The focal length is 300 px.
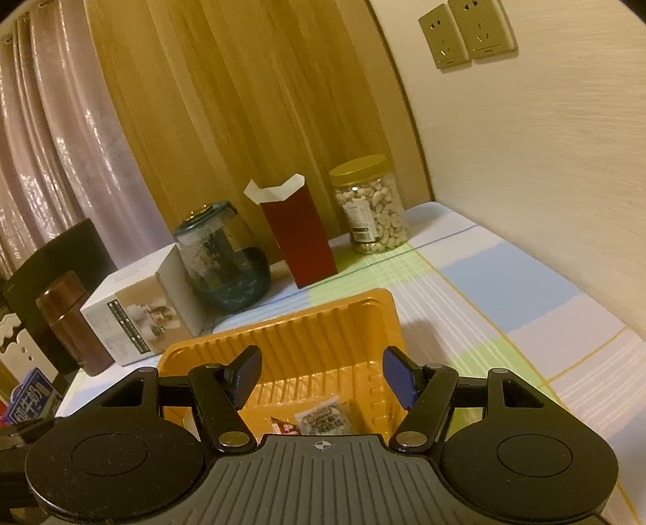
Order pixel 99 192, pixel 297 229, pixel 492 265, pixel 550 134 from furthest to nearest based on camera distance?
pixel 99 192 > pixel 297 229 > pixel 492 265 > pixel 550 134

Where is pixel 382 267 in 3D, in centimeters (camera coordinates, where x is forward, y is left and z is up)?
(43.9, -8.9, 1.7)

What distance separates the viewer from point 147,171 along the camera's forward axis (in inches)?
18.58

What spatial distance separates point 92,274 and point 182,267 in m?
0.532

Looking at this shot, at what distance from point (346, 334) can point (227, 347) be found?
131mm

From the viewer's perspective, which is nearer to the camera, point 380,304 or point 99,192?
point 380,304

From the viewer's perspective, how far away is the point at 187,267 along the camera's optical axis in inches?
17.64

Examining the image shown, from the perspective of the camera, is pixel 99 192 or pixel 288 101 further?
pixel 99 192

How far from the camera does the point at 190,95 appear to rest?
1.399ft

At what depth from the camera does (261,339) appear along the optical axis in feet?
1.002

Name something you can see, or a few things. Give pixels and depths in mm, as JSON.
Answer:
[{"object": "pale printed sachet", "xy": [324, 420], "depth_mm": 227}]

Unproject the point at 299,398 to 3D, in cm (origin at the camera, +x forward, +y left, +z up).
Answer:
(29.0, 2.2, -12.1)

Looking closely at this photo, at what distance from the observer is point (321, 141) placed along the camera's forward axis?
504 mm

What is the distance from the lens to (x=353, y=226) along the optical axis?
473mm

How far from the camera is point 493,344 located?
0.252 metres

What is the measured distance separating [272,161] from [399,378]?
1.589 ft

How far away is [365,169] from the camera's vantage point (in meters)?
0.418

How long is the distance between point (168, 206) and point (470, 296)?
0.523m
